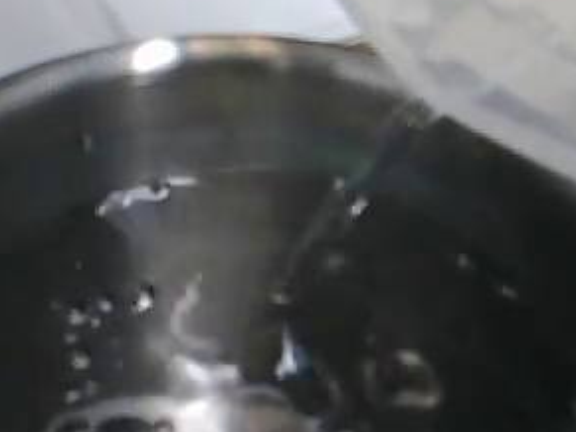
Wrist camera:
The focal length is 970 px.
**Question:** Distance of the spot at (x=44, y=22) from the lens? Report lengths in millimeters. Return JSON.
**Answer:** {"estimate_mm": 265}

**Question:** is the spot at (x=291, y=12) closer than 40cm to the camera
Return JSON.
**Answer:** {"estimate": true}

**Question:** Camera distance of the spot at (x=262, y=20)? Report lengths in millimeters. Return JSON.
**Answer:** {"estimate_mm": 270}

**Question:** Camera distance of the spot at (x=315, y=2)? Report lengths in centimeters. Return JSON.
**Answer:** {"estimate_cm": 27.7}

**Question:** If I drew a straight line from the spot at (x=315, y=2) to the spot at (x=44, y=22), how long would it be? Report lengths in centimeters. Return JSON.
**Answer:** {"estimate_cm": 7.7}

